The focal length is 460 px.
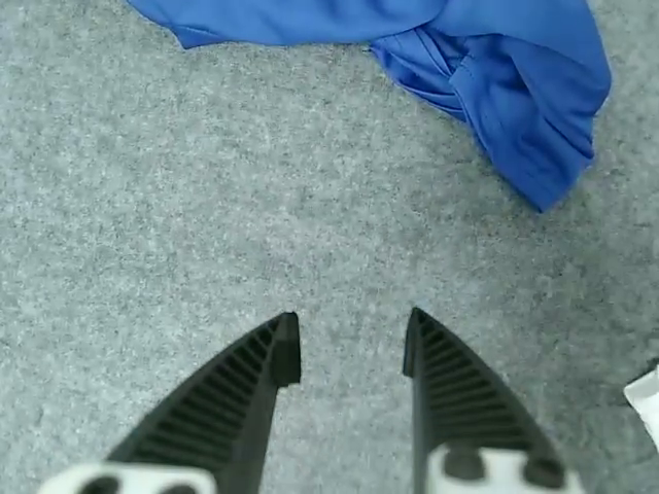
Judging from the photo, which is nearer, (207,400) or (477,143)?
(207,400)

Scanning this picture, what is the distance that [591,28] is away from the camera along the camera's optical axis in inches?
9.07

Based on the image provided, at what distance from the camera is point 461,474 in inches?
2.87

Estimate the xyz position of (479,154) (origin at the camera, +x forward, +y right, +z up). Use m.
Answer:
(0.279, 0.090, 0.056)

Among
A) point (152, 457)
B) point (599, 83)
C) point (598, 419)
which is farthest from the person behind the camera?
point (598, 419)

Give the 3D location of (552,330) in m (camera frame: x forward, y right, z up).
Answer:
(0.273, 0.131, -0.048)

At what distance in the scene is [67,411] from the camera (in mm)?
291

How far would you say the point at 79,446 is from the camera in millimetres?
290

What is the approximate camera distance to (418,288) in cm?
27.9

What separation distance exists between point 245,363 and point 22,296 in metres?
0.256

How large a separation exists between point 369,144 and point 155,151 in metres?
0.133

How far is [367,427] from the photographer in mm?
279

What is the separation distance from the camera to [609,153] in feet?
0.899

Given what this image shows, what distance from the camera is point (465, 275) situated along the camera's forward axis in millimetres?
278

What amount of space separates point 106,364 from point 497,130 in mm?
273

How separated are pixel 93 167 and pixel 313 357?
0.183m

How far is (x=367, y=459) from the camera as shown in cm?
27.8

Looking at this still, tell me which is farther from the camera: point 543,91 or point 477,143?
point 477,143

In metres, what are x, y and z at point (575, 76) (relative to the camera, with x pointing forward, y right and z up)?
(0.242, 0.128, 0.089)

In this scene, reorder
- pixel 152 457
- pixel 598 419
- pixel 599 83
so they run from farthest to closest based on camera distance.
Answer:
1. pixel 598 419
2. pixel 599 83
3. pixel 152 457

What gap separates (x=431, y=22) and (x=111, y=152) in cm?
20.6

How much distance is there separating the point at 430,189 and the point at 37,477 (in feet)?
0.996

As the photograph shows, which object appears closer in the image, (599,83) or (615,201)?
(599,83)
